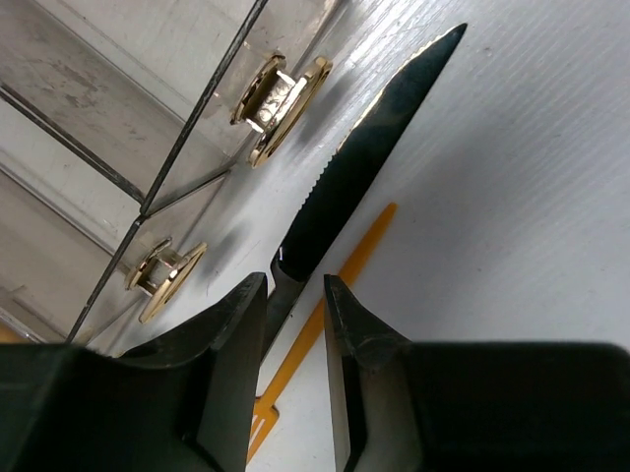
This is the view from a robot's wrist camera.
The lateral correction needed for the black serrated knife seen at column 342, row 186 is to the right.
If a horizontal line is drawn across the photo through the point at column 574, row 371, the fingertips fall above it.
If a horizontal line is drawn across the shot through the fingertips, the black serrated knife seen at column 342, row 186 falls above it.
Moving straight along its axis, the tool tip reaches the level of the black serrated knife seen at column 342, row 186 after 3.4 centimeters.
